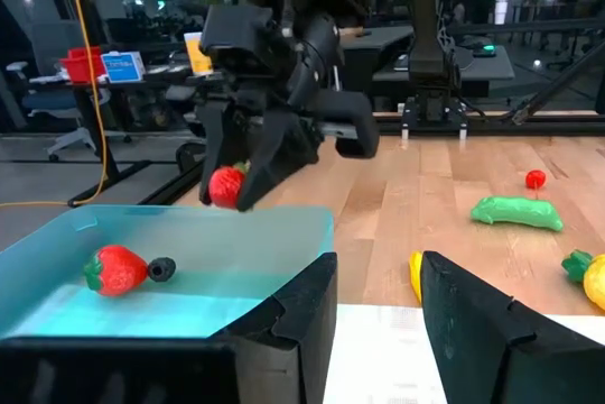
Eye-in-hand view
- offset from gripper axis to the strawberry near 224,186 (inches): left by 4.0, down by 0.9
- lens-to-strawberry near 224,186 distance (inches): 10.4
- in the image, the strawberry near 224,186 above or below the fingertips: above
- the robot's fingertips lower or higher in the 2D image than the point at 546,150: lower
